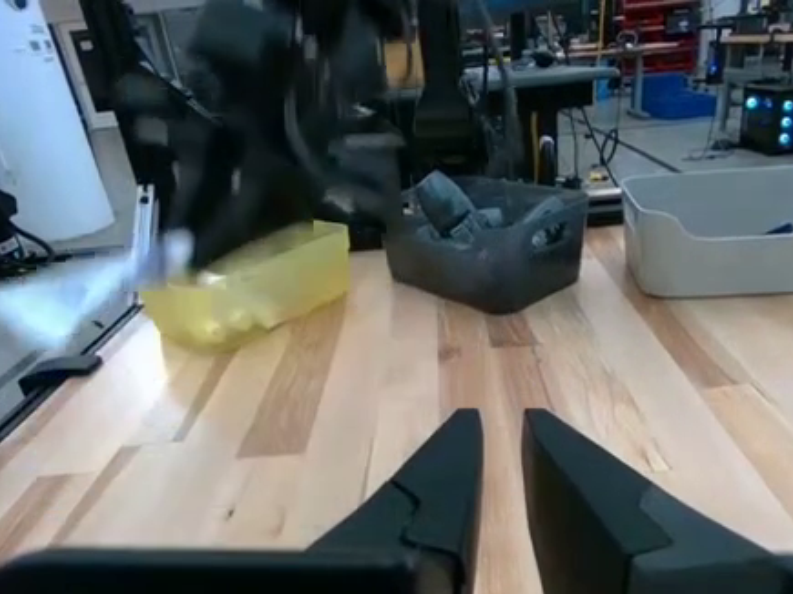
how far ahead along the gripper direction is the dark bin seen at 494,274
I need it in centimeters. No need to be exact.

about 40 centimeters

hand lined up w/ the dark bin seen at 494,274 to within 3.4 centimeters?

no

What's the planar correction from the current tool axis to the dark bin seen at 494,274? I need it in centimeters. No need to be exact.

right by 3 centimeters, then down by 8 centimeters

